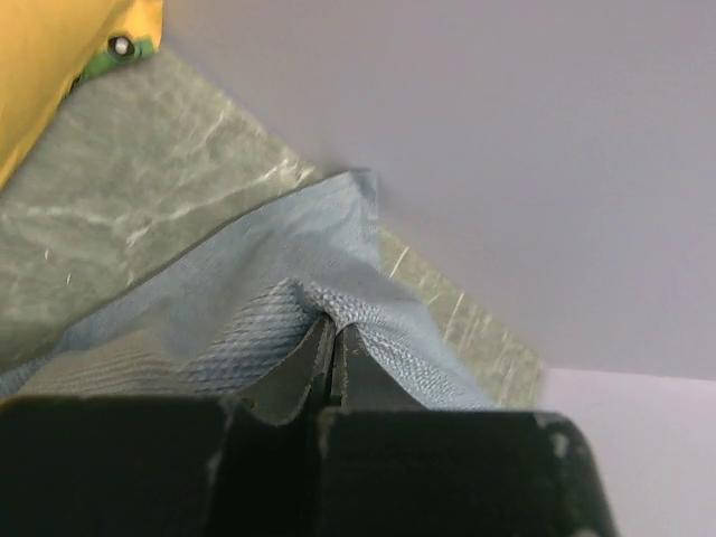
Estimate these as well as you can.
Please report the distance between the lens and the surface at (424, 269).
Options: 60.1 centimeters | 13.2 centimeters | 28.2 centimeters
60.1 centimeters
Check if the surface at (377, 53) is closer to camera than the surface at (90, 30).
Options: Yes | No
No
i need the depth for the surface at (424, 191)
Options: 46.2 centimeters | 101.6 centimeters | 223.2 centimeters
46.2 centimeters
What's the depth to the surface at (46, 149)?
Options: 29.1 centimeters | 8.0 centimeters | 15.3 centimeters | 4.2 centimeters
29.1 centimeters
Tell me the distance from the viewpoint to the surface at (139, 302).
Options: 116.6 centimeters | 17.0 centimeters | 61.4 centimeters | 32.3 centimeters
32.3 centimeters
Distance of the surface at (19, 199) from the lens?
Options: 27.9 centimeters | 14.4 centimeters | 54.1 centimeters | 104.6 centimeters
27.9 centimeters
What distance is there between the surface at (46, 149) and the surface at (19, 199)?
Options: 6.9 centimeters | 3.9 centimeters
3.9 centimeters
